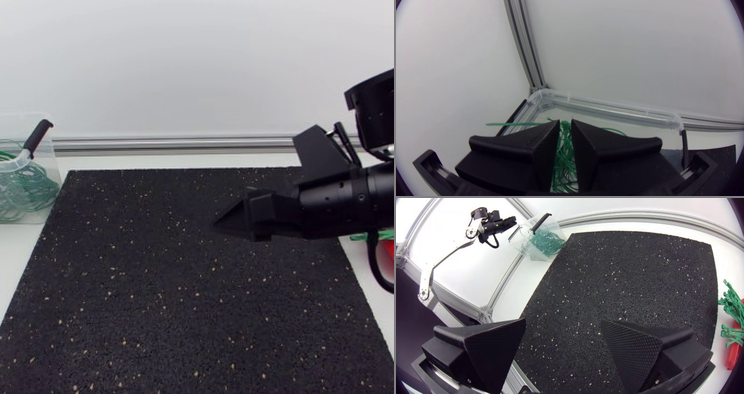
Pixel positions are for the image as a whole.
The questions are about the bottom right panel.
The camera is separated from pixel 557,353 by 0.301 metres.
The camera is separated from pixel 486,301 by 0.694 metres.
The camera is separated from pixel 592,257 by 0.398 metres.
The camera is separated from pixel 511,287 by 0.670 metres.
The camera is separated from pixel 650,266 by 0.265 metres.
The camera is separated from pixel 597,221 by 0.496 metres.
